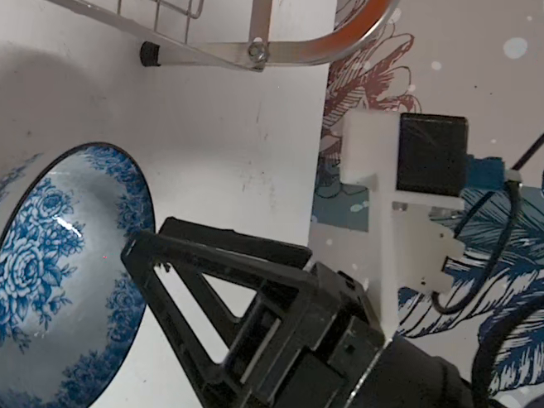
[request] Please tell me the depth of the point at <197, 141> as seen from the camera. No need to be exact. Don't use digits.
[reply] forty-five centimetres
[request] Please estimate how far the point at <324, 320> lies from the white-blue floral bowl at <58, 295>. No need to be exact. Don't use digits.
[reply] fourteen centimetres
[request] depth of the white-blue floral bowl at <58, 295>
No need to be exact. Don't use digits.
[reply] twenty-eight centimetres
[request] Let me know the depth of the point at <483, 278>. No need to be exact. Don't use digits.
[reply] eighty centimetres
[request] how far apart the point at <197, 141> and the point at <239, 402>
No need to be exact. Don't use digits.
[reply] twenty-five centimetres
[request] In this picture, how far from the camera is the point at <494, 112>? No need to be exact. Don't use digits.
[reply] seventy-seven centimetres
